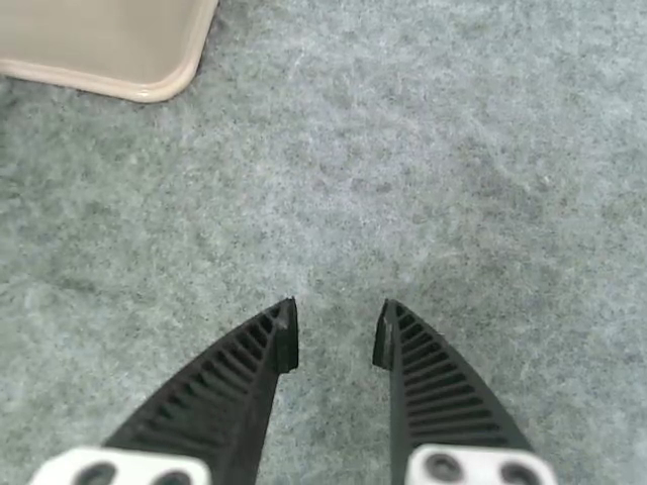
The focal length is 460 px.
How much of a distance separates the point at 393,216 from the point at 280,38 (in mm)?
93

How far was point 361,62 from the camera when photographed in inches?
7.71

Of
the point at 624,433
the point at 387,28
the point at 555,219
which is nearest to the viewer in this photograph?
the point at 624,433

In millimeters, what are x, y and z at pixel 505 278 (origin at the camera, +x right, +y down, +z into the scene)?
(68, 15, 168)

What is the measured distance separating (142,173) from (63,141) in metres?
0.034

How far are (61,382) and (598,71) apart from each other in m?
0.242

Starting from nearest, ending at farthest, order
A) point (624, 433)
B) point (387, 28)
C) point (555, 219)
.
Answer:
point (624, 433) → point (555, 219) → point (387, 28)

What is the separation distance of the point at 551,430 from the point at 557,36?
16.3 cm

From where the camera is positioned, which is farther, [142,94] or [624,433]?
[142,94]

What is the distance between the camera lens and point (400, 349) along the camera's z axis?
0.356 ft

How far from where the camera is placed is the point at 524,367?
158 millimetres

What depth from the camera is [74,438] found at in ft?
0.482

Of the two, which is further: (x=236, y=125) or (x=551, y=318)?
(x=236, y=125)

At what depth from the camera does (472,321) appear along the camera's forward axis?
162 mm

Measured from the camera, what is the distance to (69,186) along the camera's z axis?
0.174 meters

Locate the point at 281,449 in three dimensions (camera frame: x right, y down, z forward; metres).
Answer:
(-0.012, 0.068, 0.147)

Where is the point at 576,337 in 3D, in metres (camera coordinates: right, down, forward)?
(0.090, 0.035, 0.162)

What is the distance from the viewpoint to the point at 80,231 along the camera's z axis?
0.169 metres

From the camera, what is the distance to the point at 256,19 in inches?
7.90

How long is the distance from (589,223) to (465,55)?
0.284 ft

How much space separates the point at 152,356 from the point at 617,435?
6.19 inches

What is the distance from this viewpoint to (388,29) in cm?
20.2

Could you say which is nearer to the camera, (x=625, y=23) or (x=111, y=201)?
(x=111, y=201)
